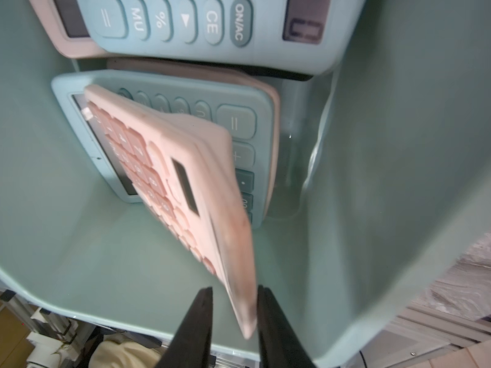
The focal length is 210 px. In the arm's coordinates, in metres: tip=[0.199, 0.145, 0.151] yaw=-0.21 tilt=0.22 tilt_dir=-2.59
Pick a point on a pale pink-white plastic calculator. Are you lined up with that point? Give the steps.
Pale pink-white plastic calculator: at (173, 150)
Going straight down, the gripper lands at: (252, 203)
Error right in the picture ≈ -0.029 m
Error up in the picture ≈ 0.058 m
Picture right, in the arm's axes = (cos(yaw), sin(yaw)) = (cos(-0.21), sin(-0.21)) = (0.978, -0.208)
Picture up, in the arm's axes = (-sin(yaw), cos(yaw)) = (0.208, 0.978)
Move = error right · picture right + error up · picture up = -0.029 · (0.978, -0.208) + 0.058 · (0.208, 0.978) = (-0.016, 0.063) m
Target = tip + move = (0.199, 0.145) + (-0.016, 0.063) = (0.183, 0.208) m
Length of the move = √((-0.016)² + 0.063²) = 0.065 m
Lined up (within 0.02 m)? 0.065 ≥ 0.02, so no
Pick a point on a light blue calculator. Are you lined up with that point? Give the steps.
Light blue calculator: at (286, 35)
Going straight down, the gripper lands at: (252, 203)
Error right in the picture ≈ 0.012 m
Error up in the picture ≈ 0.094 m
Picture right, in the arm's axes = (cos(yaw), sin(yaw)) = (cos(-0.21), sin(-0.21)) = (0.978, -0.208)
Picture up, in the arm's axes = (-sin(yaw), cos(yaw)) = (0.208, 0.978)
Move = error right · picture right + error up · picture up = 0.012 · (0.978, -0.208) + 0.094 · (0.208, 0.978) = (0.031, 0.089) m
Target = tip + move = (0.199, 0.145) + (0.031, 0.089) = (0.230, 0.234) m
Length of the move = √(0.031² + 0.089²) = 0.094 m
Lined up (within 0.02 m)? 0.094 ≥ 0.02, so no
